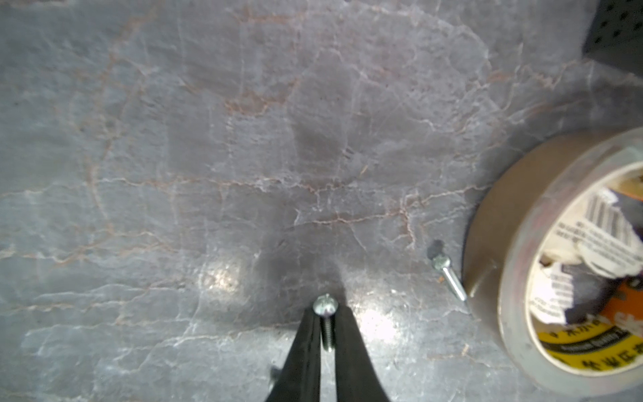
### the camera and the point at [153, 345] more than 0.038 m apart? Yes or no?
Yes.

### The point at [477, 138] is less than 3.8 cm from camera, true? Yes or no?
No.

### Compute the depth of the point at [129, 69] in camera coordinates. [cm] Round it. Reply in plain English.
Looking through the camera, the point at [129, 69] is about 7 cm away.

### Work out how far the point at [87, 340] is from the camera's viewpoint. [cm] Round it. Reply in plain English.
The camera is separated from the point at [87, 340] by 9 cm.

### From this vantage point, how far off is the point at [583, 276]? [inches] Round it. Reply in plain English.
Seen from the camera, the point at [583, 276] lies at a depth of 4 in.

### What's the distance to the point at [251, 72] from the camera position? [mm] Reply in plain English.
The z-distance from the camera to the point at [251, 72] is 77 mm.

